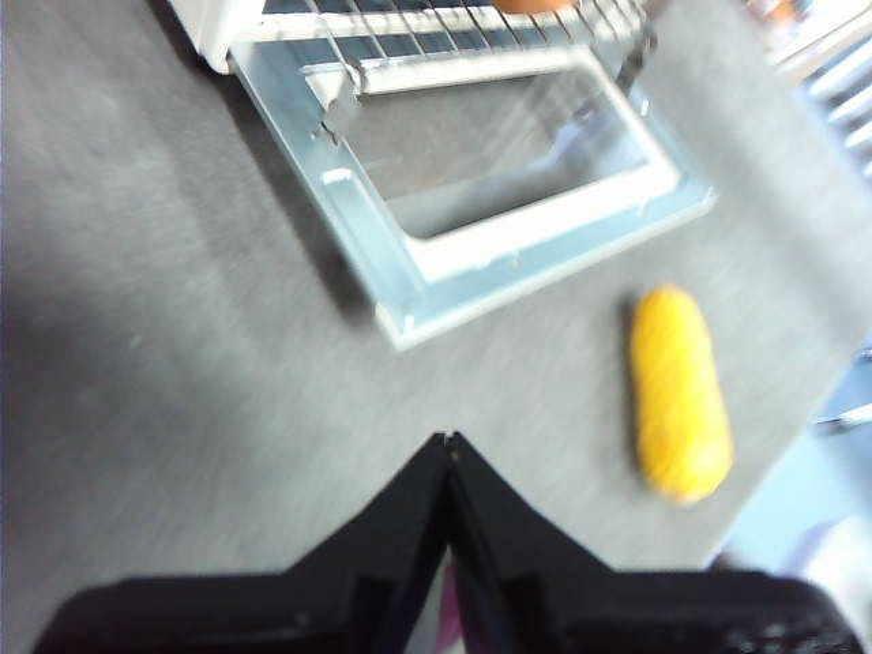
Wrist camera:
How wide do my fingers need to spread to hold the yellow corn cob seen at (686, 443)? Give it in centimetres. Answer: 4.7 cm
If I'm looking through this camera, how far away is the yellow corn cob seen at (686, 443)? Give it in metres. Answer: 0.341 m
